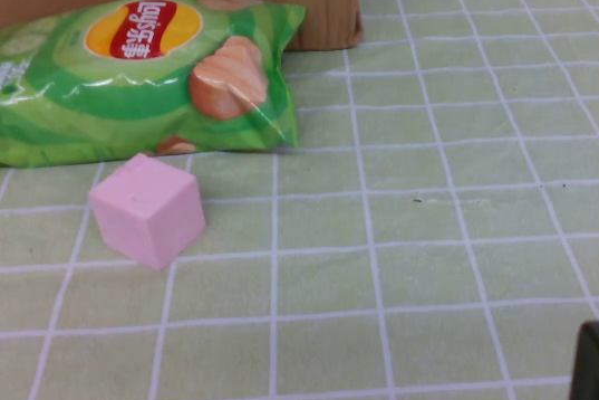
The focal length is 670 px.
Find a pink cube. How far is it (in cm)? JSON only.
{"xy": [148, 211], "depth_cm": 31.2}
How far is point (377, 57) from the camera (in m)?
0.477
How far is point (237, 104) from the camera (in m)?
0.355
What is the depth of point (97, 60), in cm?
36.4
